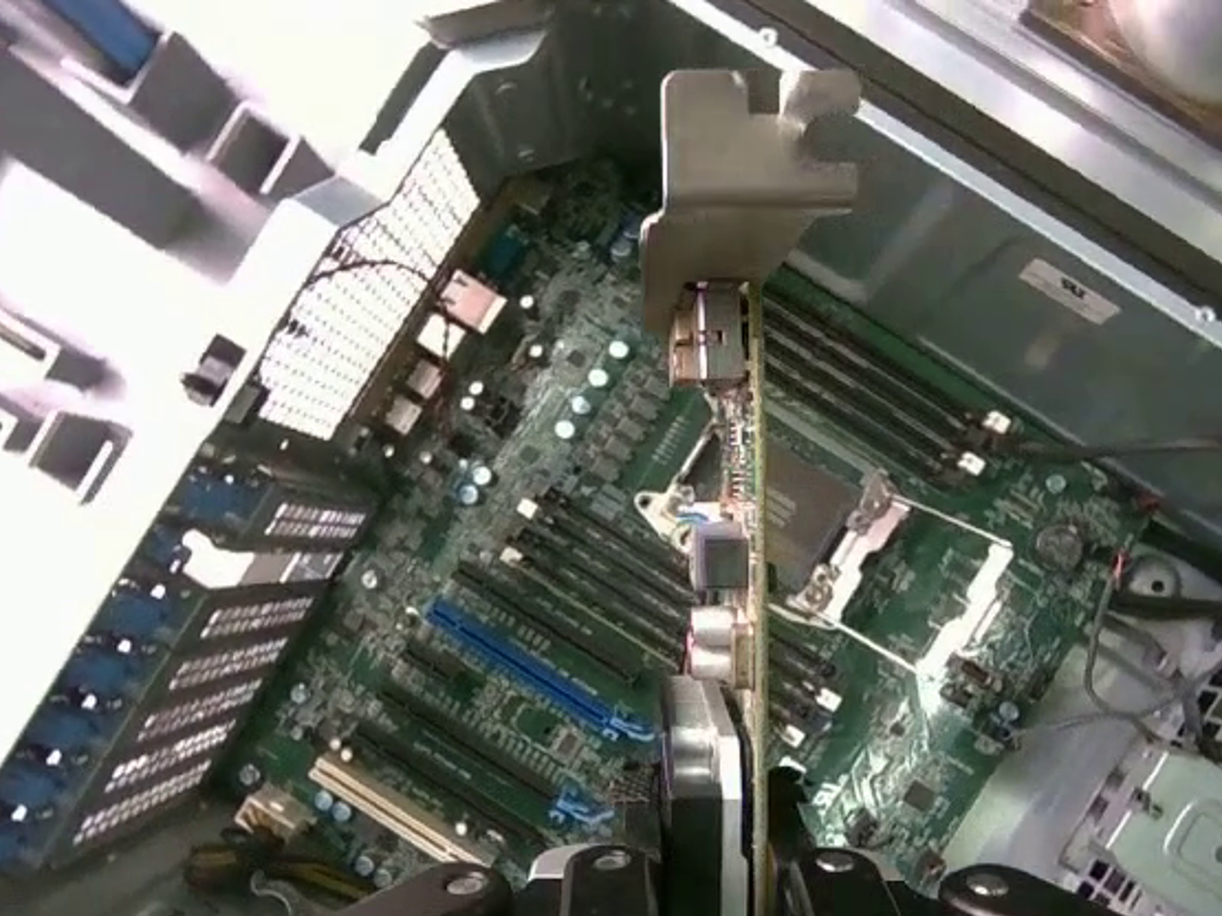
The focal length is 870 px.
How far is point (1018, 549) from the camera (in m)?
0.376
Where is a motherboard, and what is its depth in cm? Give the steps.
Position in the image: (465, 705)
Edges: (388, 464), (969, 805)
Apparent size = √((969 − 388)² + (805 − 464)²) = 674 px
Physical size ≈ 29.3 cm
Depth = focal length × physical size / apparent size = 870 × 29.3 / 674 = 37.8 cm
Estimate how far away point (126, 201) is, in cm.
35.9
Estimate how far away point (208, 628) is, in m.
0.285
